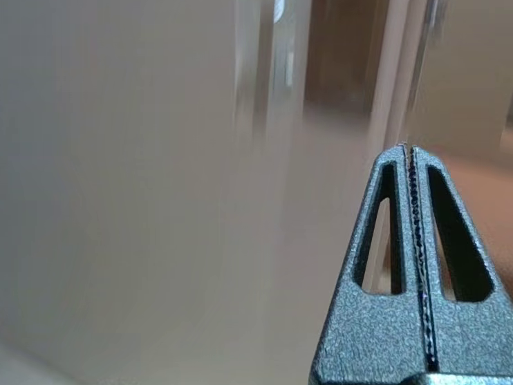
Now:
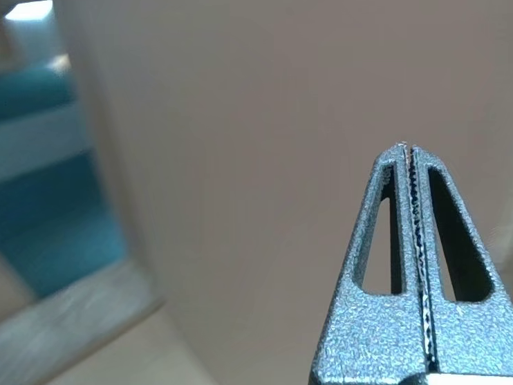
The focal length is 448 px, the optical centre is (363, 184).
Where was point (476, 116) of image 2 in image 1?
[236, 46]
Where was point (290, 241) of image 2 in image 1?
[137, 173]
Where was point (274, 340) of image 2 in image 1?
[131, 277]
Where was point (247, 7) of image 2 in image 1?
[90, 2]
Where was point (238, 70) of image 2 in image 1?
[84, 47]
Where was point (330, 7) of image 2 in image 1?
out of view
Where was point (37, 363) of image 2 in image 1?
out of view
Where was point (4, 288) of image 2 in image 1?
out of view
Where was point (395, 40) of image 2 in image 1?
[191, 13]
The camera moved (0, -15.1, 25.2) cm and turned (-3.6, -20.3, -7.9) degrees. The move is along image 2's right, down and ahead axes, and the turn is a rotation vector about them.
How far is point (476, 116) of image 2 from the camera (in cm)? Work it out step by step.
Match in image 1: (236, 46)
Lens distortion: small
Without the rotation = (236, 46) rotated by (3.6, 20.3, 7.9) degrees = (418, 14)
Shift in y = 14 - 116 = -102 px
Pixels from centre = 14 - 184 = -170 px
Depth = (focal length * move down - pixels from centre * move ahead) / shift = (448 * (-15.1) - (-170) * 25.2) / (-102) = (-6764.8 - (-4284)) / (-102) = -2480.8 / (-102) = 24.3 cm
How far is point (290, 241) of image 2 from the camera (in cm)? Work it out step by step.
Match in image 1: (137, 173)
Lens distortion: small
Without the rotation = (137, 173) rotated by (3.6, 20.3, 7.9) degrees = (316, 129)
Shift in y = 129 - 241 = -112 px
Pixels from centre = 129 - 184 = -55 px
Depth = (focal length * move down - pixels from centre * move ahead) / shift = (448 * (-15.1) - (-55) * 25.2) / (-112) = (-6764.8 - (-1386)) / (-112) = -5378.8 / (-112) = 48.0 cm
